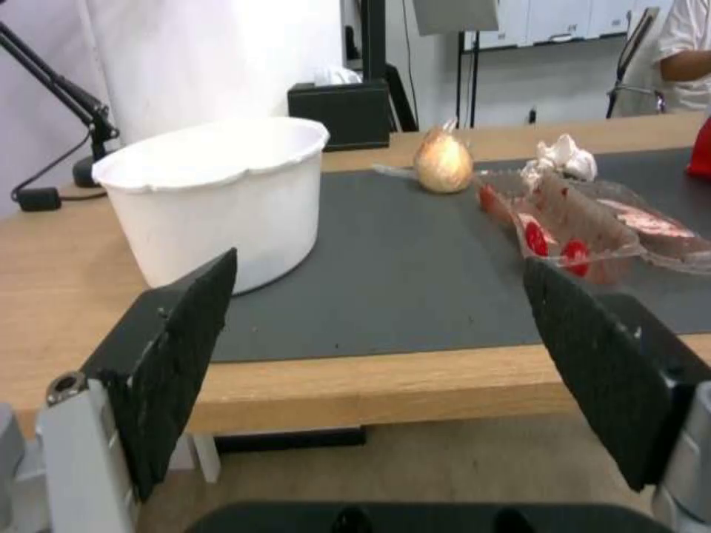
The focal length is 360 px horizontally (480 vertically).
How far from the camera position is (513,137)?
2.470 feet

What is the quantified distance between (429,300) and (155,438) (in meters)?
0.273

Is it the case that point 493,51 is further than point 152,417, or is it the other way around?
point 493,51

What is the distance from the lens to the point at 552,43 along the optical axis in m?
2.614

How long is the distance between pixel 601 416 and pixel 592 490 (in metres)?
1.233

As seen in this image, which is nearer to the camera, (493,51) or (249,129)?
(249,129)

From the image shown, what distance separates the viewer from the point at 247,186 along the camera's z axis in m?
0.305

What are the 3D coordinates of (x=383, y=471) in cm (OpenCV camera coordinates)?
(9.0, 47.9, 112.6)

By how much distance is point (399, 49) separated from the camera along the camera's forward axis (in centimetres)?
280.7

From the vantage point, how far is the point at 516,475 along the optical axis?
108.9cm

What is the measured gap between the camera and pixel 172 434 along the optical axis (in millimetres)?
88

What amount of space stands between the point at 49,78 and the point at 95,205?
221 millimetres

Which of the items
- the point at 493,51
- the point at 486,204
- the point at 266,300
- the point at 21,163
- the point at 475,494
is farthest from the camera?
the point at 493,51

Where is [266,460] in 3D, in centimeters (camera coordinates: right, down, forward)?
(-29.1, 47.6, 117.8)

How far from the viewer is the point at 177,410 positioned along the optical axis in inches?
3.54

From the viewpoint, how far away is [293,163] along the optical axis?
325 millimetres

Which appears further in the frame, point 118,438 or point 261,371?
point 261,371

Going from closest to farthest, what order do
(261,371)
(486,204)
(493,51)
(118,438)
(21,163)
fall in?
(118,438), (261,371), (486,204), (21,163), (493,51)

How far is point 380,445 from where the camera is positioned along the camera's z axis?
1192mm

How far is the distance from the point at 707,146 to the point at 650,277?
28.9cm

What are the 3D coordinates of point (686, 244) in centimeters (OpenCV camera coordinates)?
(30.4, -1.6, 32.5)

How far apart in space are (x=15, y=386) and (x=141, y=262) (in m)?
0.119

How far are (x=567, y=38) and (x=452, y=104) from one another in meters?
0.870
